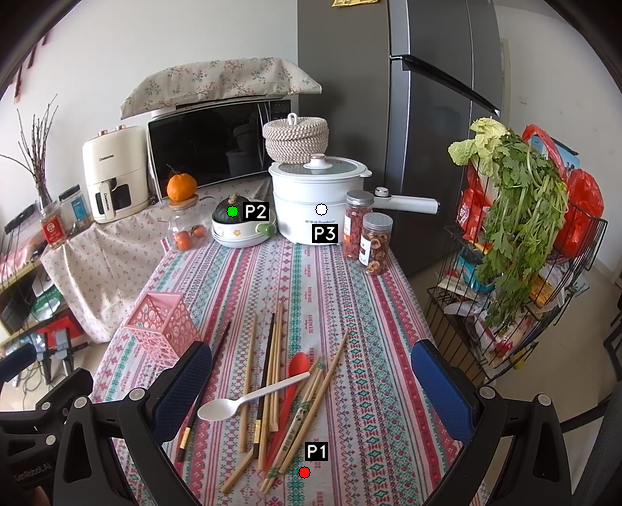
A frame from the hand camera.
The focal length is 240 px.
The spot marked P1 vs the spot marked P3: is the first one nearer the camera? Yes
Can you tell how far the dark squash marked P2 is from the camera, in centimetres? 52.5 cm
